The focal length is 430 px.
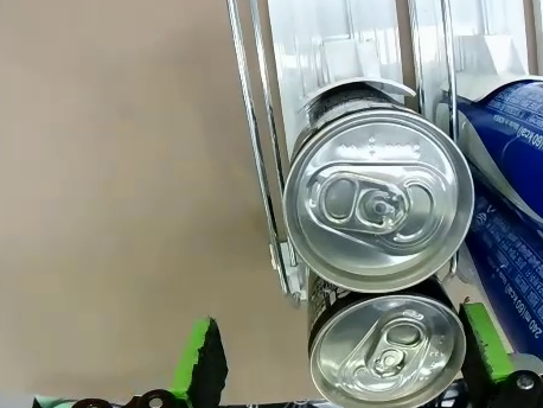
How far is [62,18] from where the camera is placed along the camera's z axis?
22.1cm

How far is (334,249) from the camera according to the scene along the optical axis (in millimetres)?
119

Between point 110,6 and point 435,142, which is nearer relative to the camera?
point 435,142

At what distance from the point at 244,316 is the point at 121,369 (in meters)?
0.121

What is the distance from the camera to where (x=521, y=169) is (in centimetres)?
11.9

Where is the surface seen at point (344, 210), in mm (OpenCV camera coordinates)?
(20, 2, 116)

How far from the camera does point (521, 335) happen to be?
12.6 cm

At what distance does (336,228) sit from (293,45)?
0.129 meters

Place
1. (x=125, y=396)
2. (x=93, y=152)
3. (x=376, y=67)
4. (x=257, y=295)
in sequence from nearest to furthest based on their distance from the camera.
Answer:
(x=376, y=67), (x=93, y=152), (x=257, y=295), (x=125, y=396)

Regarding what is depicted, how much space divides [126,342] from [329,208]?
0.245 metres

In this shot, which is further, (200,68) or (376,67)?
(200,68)

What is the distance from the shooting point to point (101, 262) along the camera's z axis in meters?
0.277

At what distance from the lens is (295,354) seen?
29.0 centimetres

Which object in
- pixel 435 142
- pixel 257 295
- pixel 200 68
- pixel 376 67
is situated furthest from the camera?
pixel 257 295

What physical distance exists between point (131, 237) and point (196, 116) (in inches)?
3.59

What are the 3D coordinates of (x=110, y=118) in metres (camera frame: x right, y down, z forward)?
(-0.096, -0.051, 0.241)

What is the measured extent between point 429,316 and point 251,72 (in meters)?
0.157

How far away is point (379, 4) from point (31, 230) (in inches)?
10.53

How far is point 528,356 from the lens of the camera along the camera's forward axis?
0.106m

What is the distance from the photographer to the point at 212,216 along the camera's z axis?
0.257 meters

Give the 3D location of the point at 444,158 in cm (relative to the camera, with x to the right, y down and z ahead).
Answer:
(4.6, -1.2, 10.8)

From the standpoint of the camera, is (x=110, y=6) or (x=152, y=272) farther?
(x=152, y=272)

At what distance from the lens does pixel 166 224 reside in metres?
0.262
